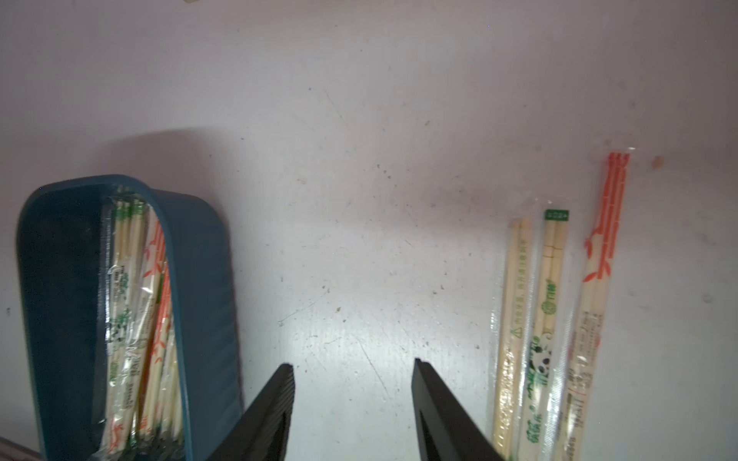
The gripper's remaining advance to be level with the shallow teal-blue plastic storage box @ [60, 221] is 14.1 cm.
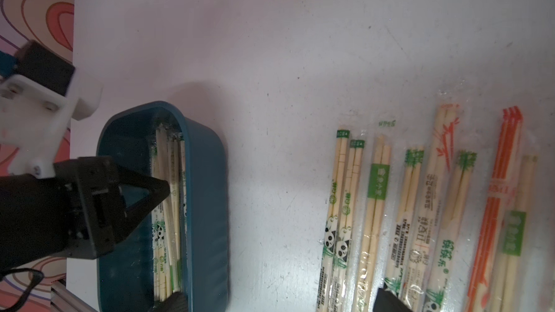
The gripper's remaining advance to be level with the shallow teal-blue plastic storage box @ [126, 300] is 11.8 cm.
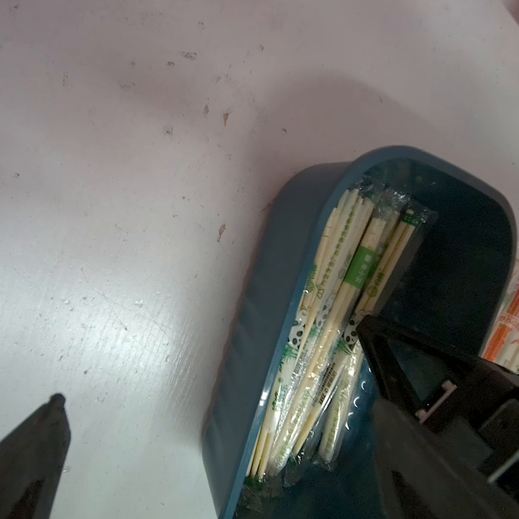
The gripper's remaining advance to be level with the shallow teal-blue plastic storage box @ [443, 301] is 13.3 cm.
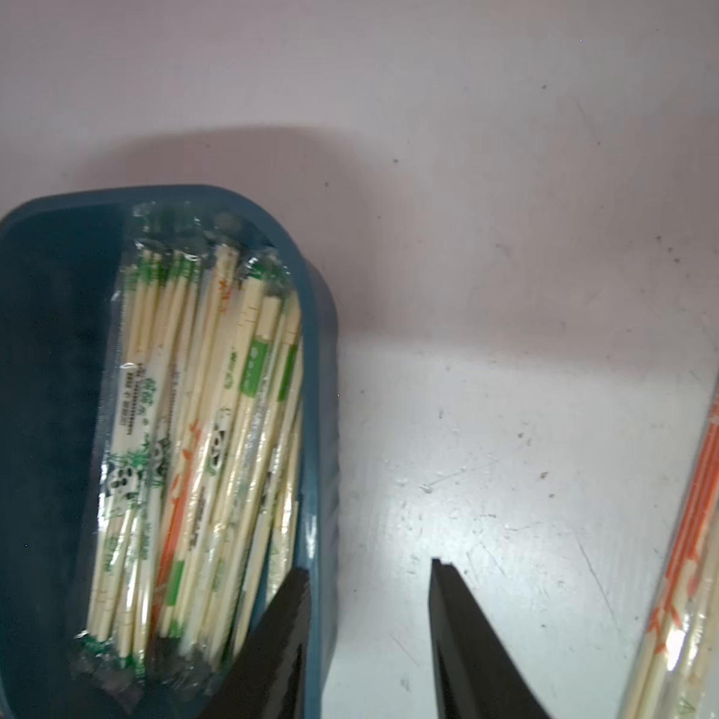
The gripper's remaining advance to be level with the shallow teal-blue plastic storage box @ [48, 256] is 12.6 cm.
